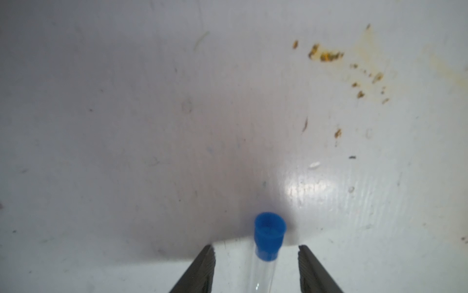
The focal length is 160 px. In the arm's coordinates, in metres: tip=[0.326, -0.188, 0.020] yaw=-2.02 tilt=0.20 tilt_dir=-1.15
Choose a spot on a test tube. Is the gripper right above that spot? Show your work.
Test tube: at (270, 225)
Where the gripper would land: (243, 241)
Error right in the picture ~ 0.015 m
Error up in the picture ~ 0.014 m
Picture right, in the arm's axes = (cos(yaw), sin(yaw)) = (cos(-2.02), sin(-2.02)) = (-0.434, -0.901)
Picture up, in the arm's axes = (-sin(yaw), cos(yaw)) = (0.901, -0.434)
Move = error right * picture right + error up * picture up = 0.015 * (-0.434, -0.901) + 0.014 * (0.901, -0.434) = (0.006, -0.020) m
New position = tip + move = (0.326, -0.188) + (0.006, -0.020) = (0.332, -0.208) m
Distance to move = sqrt(0.006**2 + (-0.020)**2) = 0.021 m
Lined up (within 0.02 m)? 0.021 >= 0.02, so no
